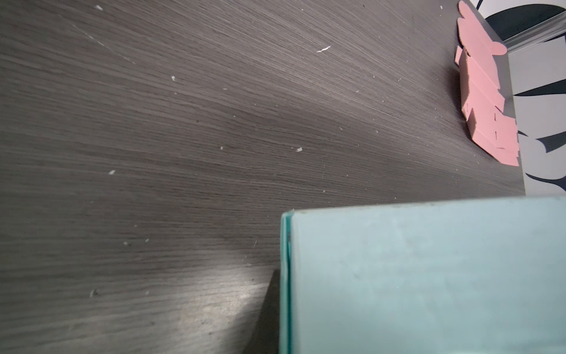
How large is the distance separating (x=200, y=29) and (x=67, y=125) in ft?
0.362

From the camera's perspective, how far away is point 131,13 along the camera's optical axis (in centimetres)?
13.8

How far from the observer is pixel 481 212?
67 mm

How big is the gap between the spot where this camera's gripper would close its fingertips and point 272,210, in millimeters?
82

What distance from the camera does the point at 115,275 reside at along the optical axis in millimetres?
120

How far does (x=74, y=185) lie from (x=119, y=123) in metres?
0.042

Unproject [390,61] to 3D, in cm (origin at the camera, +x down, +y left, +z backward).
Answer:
(-14.4, -14.4, -28.4)

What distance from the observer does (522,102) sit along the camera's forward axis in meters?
0.593

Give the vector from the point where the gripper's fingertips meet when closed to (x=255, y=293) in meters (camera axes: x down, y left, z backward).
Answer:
(0.043, 0.027, -0.064)

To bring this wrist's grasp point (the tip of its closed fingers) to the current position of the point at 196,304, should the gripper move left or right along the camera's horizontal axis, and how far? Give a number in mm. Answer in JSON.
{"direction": "left", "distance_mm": 65}

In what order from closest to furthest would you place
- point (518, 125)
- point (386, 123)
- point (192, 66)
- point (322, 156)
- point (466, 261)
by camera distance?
1. point (466, 261)
2. point (192, 66)
3. point (322, 156)
4. point (386, 123)
5. point (518, 125)

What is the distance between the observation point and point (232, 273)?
5.97 inches

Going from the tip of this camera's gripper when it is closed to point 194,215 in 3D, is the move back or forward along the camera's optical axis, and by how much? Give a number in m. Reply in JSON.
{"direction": "forward", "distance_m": 0.050}

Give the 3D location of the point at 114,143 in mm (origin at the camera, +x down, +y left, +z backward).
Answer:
(-15, 113, -126)

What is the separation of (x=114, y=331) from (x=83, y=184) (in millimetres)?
83

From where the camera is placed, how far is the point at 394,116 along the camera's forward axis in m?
0.274

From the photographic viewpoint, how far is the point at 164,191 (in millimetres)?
136

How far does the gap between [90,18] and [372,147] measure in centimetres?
26.8

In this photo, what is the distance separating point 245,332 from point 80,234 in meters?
0.125

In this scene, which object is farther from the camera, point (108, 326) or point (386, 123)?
point (386, 123)

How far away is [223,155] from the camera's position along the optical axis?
0.519ft

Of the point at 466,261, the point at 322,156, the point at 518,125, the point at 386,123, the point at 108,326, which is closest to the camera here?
the point at 466,261

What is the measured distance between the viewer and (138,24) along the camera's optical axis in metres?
0.140

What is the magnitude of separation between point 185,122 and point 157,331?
131 millimetres

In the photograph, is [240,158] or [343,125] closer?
[240,158]

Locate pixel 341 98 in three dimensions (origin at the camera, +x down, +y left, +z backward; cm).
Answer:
(-7.5, -5.9, -22.9)

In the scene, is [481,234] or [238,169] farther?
[238,169]
